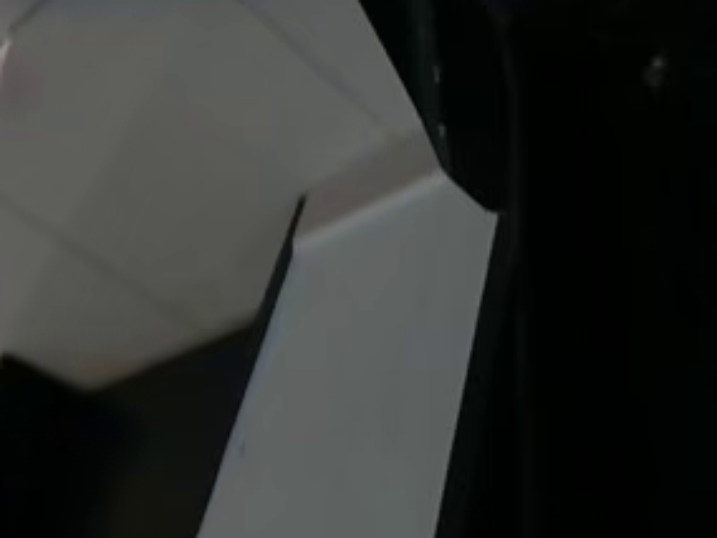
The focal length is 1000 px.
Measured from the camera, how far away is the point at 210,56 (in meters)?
0.917

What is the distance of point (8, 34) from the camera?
958 mm

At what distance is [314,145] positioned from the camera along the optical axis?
37.68 inches

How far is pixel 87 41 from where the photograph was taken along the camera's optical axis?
94.1 centimetres

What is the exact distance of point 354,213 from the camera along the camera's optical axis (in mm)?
912

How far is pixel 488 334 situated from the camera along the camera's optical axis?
701 millimetres

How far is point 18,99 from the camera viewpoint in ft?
3.328

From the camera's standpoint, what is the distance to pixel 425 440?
68.6 cm

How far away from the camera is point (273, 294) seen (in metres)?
0.939

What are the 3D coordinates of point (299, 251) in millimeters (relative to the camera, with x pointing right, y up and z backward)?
(-51, 16, -942)
